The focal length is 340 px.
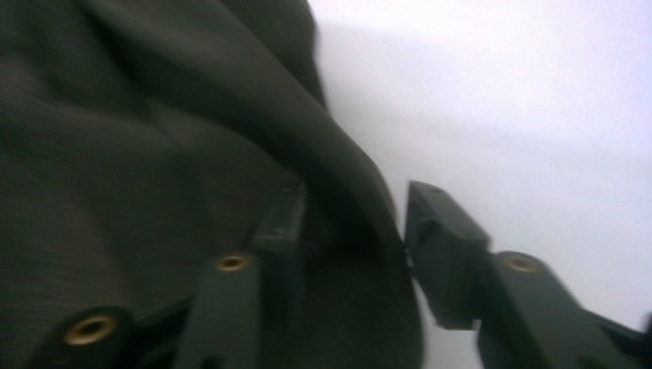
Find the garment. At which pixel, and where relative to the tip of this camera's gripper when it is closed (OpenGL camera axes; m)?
(154, 154), offset (-0.096, 0.022, -0.057)

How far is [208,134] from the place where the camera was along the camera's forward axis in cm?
17.0

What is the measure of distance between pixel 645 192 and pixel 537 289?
0.19 metres

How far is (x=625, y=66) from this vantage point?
22.8 cm

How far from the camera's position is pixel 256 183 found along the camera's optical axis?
0.549ft

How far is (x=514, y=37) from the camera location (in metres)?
0.25

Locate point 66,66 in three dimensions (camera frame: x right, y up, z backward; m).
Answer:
(-0.136, 0.062, -0.175)

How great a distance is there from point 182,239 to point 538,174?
0.681 ft

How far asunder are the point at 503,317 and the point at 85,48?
8.60 inches

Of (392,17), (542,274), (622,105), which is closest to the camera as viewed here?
(542,274)

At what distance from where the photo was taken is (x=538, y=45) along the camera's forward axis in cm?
24.8

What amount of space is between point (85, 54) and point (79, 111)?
0.102 ft

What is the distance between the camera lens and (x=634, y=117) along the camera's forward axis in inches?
8.25

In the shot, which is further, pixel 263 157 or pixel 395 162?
pixel 395 162

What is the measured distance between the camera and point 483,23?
26.2cm

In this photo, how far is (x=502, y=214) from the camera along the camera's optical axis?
0.20 meters

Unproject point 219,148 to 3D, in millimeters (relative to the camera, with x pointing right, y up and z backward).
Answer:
(-54, 18, -168)

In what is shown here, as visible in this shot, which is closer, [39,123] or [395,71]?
[39,123]
